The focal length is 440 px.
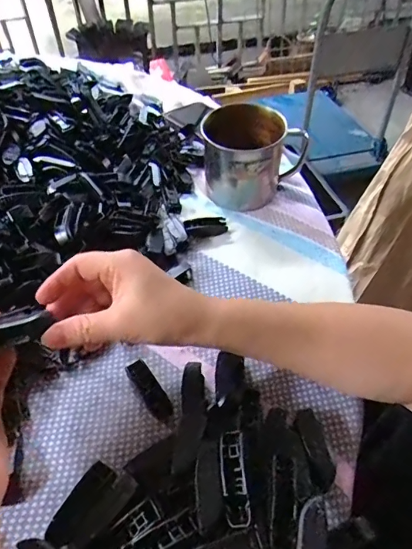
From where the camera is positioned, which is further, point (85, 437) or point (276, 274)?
point (276, 274)

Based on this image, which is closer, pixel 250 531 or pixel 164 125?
pixel 250 531

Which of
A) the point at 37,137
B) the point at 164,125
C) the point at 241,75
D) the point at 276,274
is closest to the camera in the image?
the point at 276,274

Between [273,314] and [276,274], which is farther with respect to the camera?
[276,274]

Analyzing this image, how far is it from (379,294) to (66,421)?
960mm

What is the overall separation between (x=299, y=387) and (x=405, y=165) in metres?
0.785

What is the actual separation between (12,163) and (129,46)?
2065mm

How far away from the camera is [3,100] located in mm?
531

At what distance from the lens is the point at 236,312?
1.025 feet

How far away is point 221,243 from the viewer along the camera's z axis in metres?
0.477

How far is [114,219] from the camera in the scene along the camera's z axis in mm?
460

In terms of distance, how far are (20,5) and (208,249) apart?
251.0 cm

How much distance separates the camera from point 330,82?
102.65 inches

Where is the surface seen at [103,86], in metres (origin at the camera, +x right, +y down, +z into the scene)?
(-0.174, -0.319, 0.742)

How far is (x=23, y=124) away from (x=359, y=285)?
90.1 cm

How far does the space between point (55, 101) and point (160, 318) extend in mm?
406

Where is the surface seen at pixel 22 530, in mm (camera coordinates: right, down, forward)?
(-123, 172, 294)

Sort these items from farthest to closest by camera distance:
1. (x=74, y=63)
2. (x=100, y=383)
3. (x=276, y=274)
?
1. (x=74, y=63)
2. (x=276, y=274)
3. (x=100, y=383)

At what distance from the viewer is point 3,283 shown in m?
0.375

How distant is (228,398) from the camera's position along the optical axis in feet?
1.077

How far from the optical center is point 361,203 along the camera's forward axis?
3.609 feet

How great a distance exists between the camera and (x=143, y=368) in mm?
354

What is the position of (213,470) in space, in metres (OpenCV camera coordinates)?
(0.005, 0.129, 0.287)
